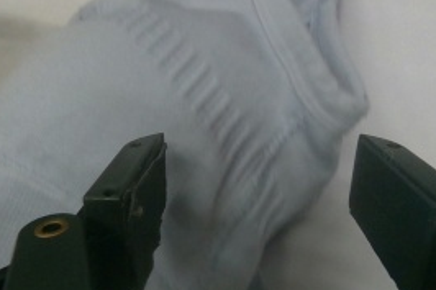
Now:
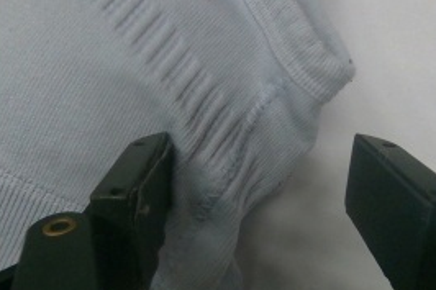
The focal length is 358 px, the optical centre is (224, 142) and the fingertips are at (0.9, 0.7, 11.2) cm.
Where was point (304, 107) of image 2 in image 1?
[322, 139]
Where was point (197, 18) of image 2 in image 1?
[229, 60]
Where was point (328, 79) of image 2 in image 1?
[343, 114]
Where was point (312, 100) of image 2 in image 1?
[329, 133]
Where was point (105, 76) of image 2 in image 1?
[148, 107]
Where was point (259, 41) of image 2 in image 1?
[283, 80]
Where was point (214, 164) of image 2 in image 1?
[238, 189]
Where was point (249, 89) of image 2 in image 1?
[273, 123]
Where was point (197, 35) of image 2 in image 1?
[229, 74]
